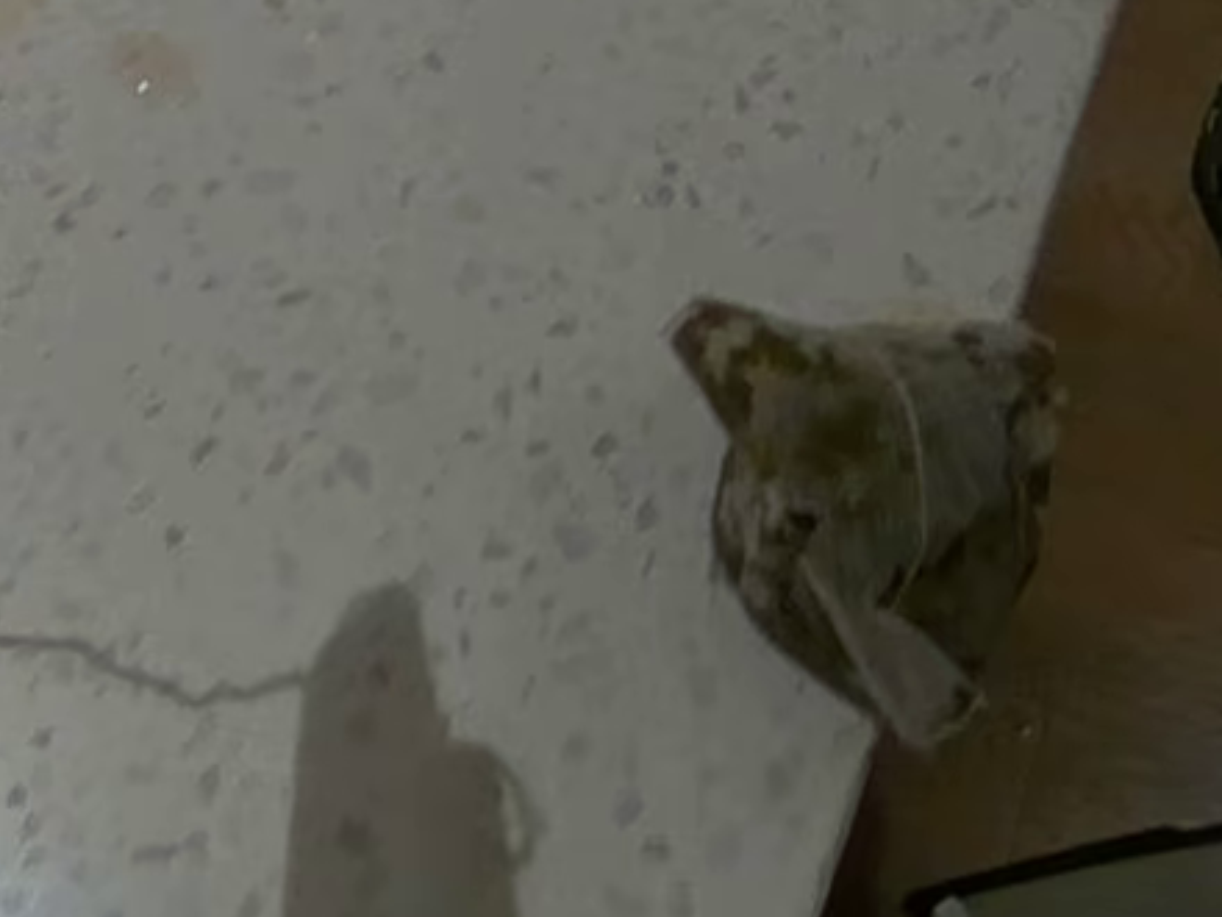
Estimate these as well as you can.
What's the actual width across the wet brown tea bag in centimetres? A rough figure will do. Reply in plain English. I'd put it at 3 cm.
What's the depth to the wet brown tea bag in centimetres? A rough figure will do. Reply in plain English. Looks like 16 cm.
